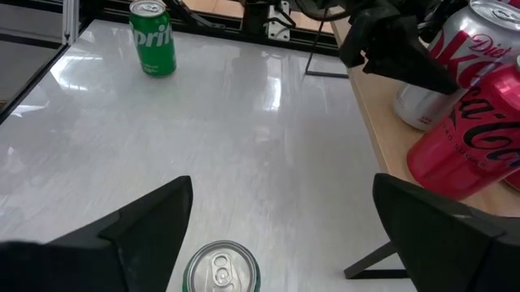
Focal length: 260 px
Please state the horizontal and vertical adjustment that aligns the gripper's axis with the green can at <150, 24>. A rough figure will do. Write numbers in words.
Nineteen centimetres left / nine centimetres up
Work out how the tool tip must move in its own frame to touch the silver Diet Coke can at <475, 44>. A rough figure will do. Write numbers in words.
Seventeen centimetres right / six centimetres up / thirteen centimetres forward
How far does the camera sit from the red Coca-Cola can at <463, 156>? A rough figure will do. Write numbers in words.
Twenty centimetres
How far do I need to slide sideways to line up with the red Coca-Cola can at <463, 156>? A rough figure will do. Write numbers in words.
Fifteen centimetres right
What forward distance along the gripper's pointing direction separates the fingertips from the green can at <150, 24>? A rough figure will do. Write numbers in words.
Thirty-seven centimetres
